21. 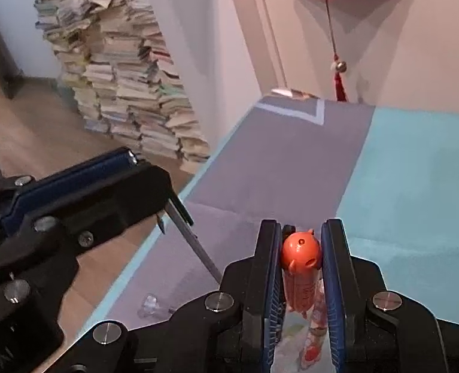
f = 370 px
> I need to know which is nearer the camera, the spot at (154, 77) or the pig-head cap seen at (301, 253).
the pig-head cap seen at (301, 253)
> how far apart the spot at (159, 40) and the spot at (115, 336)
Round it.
approx. 98 cm
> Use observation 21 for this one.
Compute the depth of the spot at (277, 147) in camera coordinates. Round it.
approx. 43 cm
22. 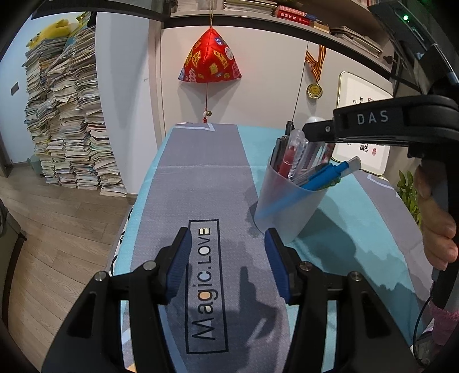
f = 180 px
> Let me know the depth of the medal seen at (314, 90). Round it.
approx. 54 cm
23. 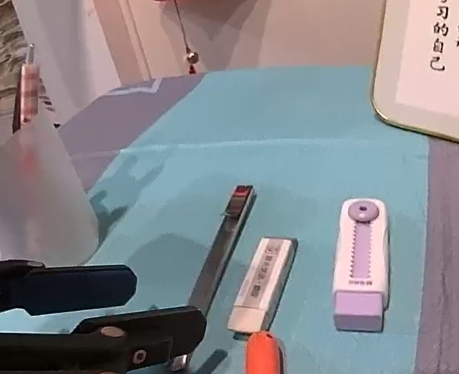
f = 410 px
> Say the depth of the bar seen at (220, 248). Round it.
approx. 22 cm
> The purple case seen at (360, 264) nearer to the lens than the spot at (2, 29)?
yes
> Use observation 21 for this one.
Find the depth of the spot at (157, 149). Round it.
approx. 138 cm
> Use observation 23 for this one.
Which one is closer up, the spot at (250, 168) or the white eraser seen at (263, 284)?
the white eraser seen at (263, 284)
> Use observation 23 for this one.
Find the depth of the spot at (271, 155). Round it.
approx. 30 cm
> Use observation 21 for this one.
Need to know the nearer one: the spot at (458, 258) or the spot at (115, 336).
the spot at (115, 336)
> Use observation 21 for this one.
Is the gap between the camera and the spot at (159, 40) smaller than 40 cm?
no
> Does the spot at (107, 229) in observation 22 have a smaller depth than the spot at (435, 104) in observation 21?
no
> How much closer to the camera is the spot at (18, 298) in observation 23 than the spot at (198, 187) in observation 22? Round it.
12 cm
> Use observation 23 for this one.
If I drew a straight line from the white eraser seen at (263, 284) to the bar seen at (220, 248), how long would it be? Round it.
approx. 4 cm
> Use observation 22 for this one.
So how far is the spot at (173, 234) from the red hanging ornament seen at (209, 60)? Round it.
approx. 42 cm
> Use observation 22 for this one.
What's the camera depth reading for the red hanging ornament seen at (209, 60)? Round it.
approx. 37 cm
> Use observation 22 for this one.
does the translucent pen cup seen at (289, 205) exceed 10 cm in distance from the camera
yes
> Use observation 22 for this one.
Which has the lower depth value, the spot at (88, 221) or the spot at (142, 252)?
the spot at (142, 252)
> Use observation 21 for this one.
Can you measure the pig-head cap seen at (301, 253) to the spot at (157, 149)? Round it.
approx. 132 cm
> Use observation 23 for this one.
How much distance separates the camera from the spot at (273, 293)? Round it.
approx. 18 cm
